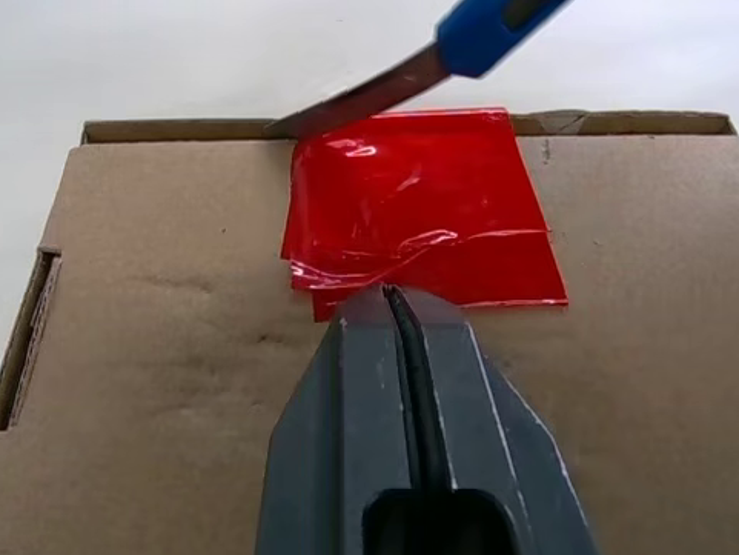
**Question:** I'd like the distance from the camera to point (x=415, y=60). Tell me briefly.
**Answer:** 0.116 m.

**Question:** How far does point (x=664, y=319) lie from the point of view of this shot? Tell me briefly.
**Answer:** The camera is 0.116 m from point (x=664, y=319).

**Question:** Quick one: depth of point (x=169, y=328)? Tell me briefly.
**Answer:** Approximately 0.110 m.

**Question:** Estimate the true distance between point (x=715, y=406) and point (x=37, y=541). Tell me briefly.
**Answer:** It's about 0.111 m.

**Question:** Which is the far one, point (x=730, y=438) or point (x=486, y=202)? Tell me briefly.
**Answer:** The farther one is point (x=486, y=202).

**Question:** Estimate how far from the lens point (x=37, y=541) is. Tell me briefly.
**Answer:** About 0.086 m.

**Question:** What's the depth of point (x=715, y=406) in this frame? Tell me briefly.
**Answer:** Around 0.105 m.

